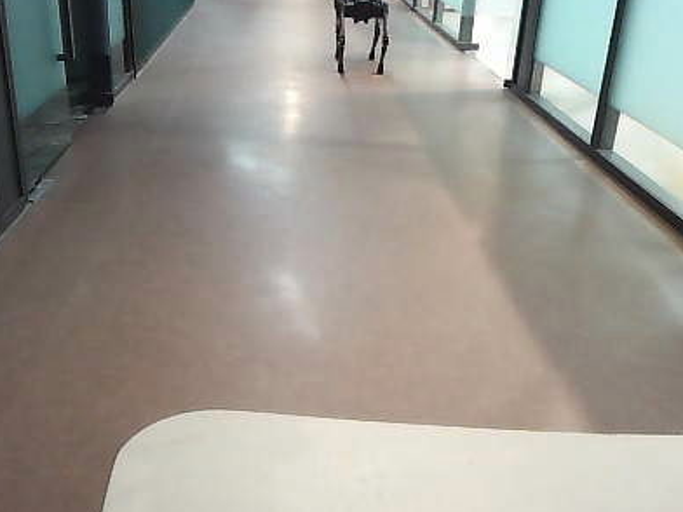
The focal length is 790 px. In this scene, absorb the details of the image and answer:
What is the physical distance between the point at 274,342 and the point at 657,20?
84.09 inches

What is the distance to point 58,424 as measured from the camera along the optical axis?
1650 millimetres

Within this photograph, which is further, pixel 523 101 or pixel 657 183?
pixel 523 101

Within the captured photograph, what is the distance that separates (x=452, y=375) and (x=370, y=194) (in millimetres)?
1296

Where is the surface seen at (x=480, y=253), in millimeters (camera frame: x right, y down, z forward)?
(450, -8, 2593)

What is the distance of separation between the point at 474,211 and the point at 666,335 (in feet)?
3.196

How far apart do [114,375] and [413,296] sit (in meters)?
0.882

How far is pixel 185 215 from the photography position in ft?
9.179

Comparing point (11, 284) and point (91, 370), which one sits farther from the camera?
point (11, 284)

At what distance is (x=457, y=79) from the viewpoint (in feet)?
16.980

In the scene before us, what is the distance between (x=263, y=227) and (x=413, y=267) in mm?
572

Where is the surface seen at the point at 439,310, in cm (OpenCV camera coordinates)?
(27.3, 15.3, 220.9)

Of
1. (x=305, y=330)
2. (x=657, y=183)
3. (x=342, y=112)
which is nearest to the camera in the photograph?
(x=305, y=330)

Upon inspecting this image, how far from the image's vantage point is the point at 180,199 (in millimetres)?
2948

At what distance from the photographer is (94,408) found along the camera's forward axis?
67.31 inches

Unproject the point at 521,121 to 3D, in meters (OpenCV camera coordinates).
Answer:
(0.959, -0.720, 4.261)

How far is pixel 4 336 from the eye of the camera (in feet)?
6.462

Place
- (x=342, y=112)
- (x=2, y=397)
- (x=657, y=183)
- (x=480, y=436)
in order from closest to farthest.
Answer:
(x=480, y=436) → (x=2, y=397) → (x=657, y=183) → (x=342, y=112)

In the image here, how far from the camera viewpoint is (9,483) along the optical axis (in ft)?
4.835

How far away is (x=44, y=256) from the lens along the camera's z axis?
2.418 metres

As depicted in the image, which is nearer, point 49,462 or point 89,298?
point 49,462

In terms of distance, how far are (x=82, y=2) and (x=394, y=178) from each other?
6.258 ft

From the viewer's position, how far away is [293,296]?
2250 millimetres
